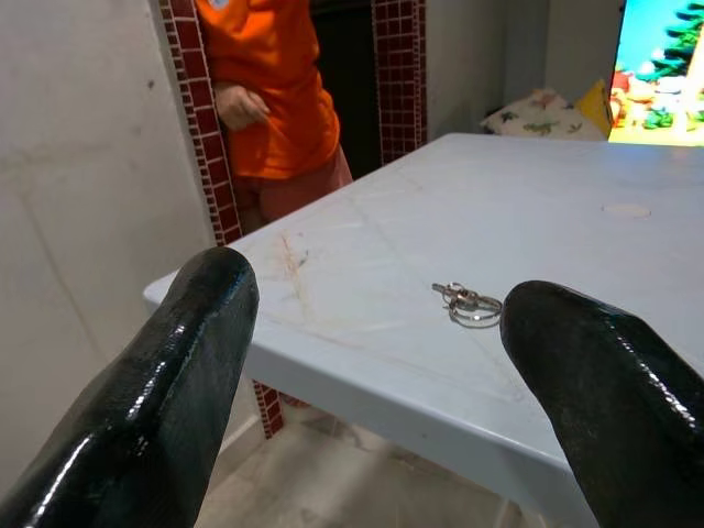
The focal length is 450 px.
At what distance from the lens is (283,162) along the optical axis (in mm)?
912

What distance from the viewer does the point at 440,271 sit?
43.7 centimetres

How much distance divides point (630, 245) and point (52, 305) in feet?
2.765

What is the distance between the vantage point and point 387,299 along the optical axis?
398 mm

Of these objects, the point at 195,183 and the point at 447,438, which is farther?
the point at 195,183

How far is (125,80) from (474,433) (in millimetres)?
811

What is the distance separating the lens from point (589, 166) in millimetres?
795

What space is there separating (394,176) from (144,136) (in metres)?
0.460

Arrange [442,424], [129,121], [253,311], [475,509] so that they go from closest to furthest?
[253,311] < [442,424] < [129,121] < [475,509]

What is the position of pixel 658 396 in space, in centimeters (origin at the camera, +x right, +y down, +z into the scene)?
(4.2, 2.0, 6.3)

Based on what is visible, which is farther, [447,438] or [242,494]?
[242,494]

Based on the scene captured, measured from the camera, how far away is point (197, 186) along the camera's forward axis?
35.63 inches

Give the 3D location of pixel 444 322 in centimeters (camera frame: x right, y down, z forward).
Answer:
(7.2, 5.2, 35.8)

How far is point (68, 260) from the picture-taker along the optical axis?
76.2 centimetres

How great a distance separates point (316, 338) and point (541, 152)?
697 millimetres

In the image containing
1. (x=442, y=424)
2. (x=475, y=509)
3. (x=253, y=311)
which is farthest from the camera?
(x=475, y=509)

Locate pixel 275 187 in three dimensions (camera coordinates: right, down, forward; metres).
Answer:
(-0.165, -0.145, 0.940)

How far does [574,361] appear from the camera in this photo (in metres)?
0.079

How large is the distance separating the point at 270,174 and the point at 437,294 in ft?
1.977

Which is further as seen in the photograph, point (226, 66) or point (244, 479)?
point (244, 479)

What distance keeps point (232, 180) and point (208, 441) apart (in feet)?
3.010

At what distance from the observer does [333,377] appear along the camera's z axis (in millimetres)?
324

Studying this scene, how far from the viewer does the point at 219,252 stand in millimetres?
98
